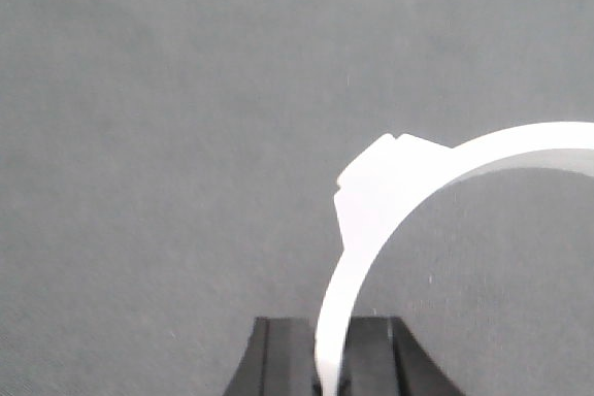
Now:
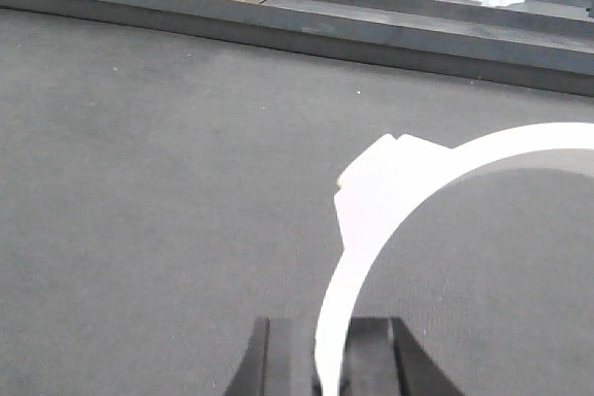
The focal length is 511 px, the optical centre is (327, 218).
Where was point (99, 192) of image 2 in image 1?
[41, 64]
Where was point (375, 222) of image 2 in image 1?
moved
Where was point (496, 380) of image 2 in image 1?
[510, 345]
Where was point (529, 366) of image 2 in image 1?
[551, 330]
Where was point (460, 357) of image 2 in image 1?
[470, 313]
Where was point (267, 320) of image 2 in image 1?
moved
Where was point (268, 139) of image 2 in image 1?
[260, 6]
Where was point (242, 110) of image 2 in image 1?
out of view
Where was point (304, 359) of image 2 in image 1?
moved
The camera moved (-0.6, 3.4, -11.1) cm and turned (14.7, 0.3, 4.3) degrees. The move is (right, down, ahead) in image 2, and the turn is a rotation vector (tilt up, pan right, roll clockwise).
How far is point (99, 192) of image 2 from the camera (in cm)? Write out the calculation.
Match in image 1: (41, 64)
Lens distortion: small
Corrected for the turn = (41, 64) rotated by (-14.7, -0.3, -4.3) degrees = (43, 220)
Shift in x = 43 - 99 = -56 px
Pixels from centre = 43 - 327 = -284 px
Depth = (focal length * move right - pixels from centre * move ahead) / shift = (511 * (-0.6) - (-284) * (-11.1)) / (-56) = (-306.6 - 3152.4) / (-56) = -3459 / (-56) = 61.8 cm
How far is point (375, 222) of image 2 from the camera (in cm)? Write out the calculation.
Match in image 1: it moved, so can't triangulate
Depth by eye ~ 11.3 cm
